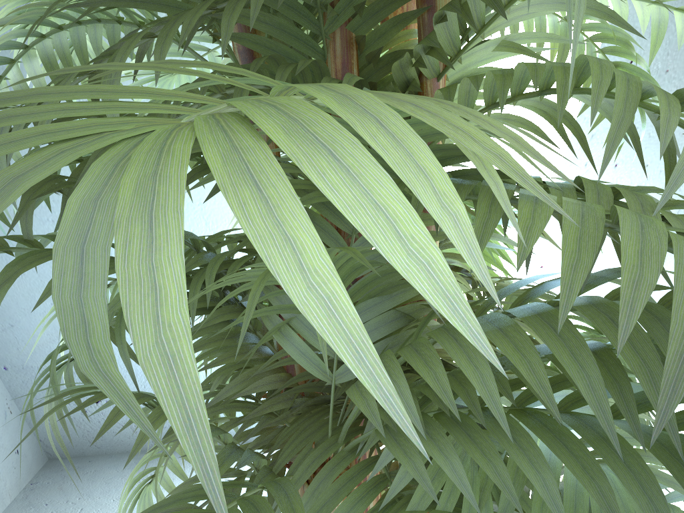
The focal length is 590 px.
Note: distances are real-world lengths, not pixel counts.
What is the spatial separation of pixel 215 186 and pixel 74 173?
0.12 metres

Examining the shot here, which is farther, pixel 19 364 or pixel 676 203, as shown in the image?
pixel 19 364

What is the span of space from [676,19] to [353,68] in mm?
415

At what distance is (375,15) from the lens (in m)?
0.49

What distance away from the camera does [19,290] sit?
177 cm

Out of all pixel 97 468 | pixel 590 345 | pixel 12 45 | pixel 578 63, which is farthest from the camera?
pixel 97 468

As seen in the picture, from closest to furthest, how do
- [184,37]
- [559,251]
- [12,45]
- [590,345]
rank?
[590,345], [184,37], [12,45], [559,251]

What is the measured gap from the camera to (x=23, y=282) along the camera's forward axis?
5.74ft

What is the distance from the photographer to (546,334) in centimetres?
28

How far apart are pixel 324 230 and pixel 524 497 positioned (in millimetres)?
234

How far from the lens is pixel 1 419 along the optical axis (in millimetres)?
2017

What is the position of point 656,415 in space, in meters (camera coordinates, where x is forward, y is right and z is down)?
(0.20, 0.10, 0.05)

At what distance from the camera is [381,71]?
52cm

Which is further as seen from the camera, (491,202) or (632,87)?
(632,87)

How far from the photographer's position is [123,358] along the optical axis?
0.45 metres

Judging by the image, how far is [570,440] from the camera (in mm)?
294

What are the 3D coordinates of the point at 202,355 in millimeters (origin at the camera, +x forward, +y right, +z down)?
(591, -140, 99)

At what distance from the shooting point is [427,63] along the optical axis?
18.4 inches

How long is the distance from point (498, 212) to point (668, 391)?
0.12 meters

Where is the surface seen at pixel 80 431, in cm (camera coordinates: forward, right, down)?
(229, -101, 68)

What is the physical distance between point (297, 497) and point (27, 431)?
2.24 m

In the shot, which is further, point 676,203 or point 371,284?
point 371,284

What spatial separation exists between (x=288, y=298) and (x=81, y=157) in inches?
9.5
